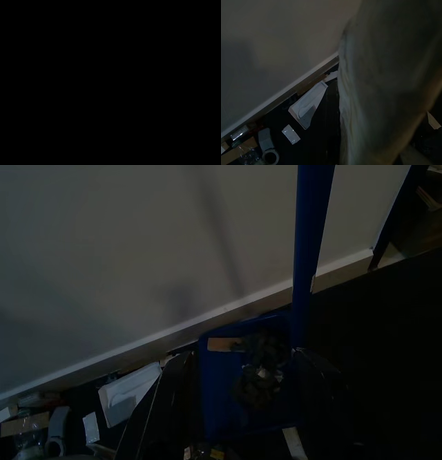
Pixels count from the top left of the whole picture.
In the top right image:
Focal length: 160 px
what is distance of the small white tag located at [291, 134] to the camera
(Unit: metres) Close to 0.595 metres.
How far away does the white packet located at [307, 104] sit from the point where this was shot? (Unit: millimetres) 619 millimetres, roughly.
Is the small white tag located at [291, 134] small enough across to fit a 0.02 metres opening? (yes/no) no
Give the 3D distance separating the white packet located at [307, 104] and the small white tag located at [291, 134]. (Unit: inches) Roughly 5.0 inches in a straight line.
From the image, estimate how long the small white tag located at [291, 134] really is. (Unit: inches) 2.8 inches, roughly.
